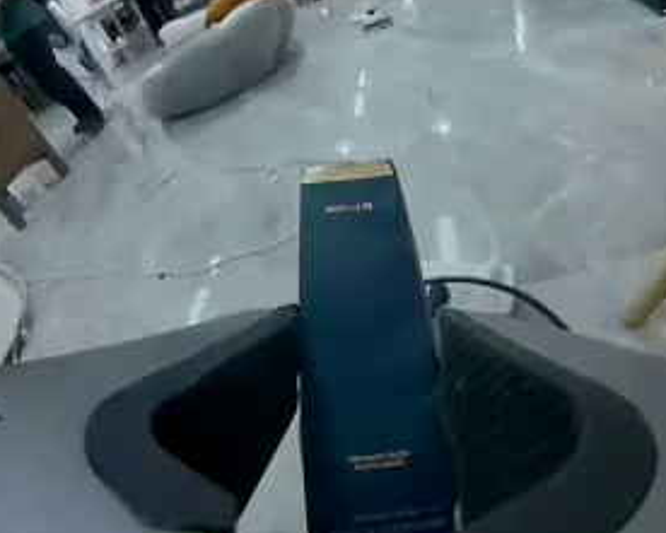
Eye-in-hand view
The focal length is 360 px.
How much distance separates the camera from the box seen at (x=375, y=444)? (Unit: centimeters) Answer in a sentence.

Relative to the camera, the box seen at (x=375, y=444) sits at a depth of 10.6 centimeters.

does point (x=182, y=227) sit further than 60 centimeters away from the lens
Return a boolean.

true

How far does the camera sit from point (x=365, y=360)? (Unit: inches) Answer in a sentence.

Point (x=365, y=360) lies at roughly 4.5 inches from the camera.

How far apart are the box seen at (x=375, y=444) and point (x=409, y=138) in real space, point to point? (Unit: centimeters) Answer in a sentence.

Taking depth into account, the box seen at (x=375, y=444) and point (x=409, y=138) are 87.8 centimeters apart.

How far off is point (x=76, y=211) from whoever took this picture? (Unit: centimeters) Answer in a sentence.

Measured from the camera, point (x=76, y=211) is 137.4 centimeters away.

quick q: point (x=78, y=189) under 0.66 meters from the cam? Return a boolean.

false

